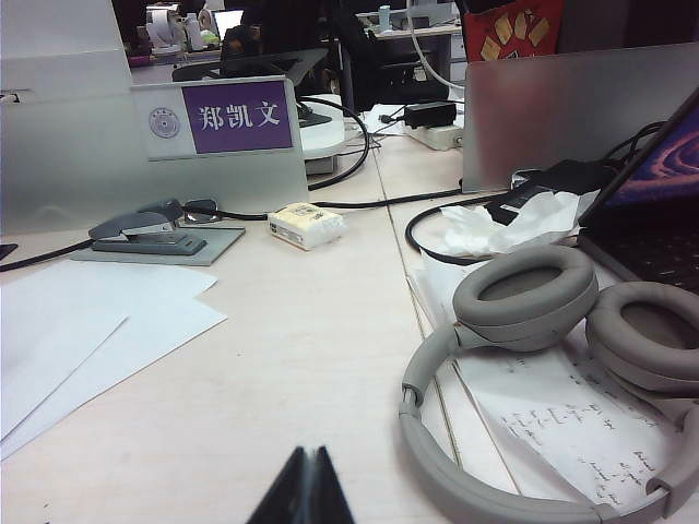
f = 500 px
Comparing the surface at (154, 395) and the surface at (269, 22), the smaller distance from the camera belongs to the surface at (154, 395).
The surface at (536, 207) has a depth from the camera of 472 mm.
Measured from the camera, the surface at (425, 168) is 770 mm away.
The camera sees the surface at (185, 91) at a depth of 580 mm.
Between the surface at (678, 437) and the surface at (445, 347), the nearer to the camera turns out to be the surface at (678, 437).
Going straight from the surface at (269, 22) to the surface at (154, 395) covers 1253 mm.
